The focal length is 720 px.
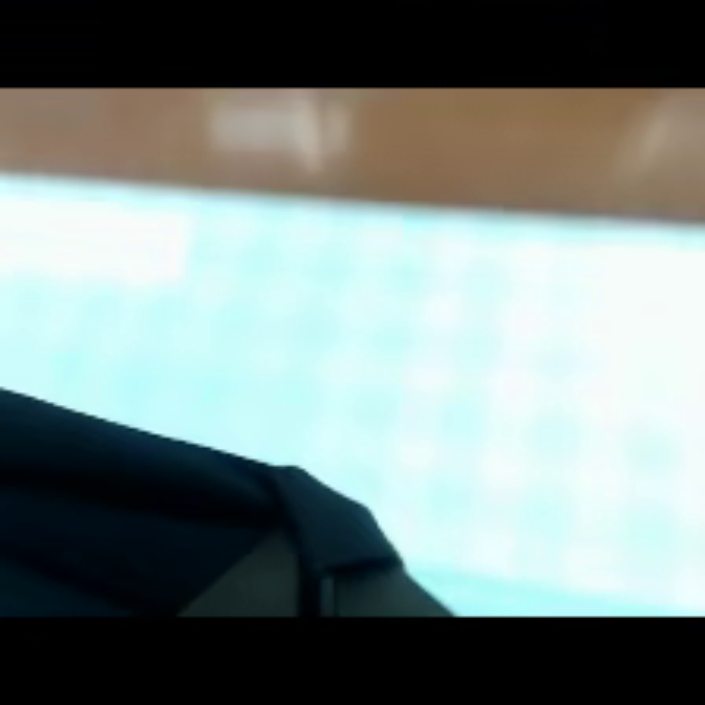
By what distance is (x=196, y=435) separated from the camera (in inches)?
26.44
